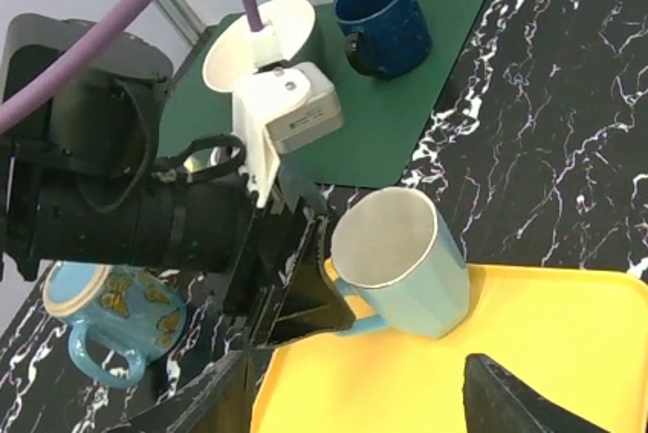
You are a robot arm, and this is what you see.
the light blue mug at (396, 256) real width = 0.090 m
viewer distance to the yellow tray at (359, 421) = 0.479 m
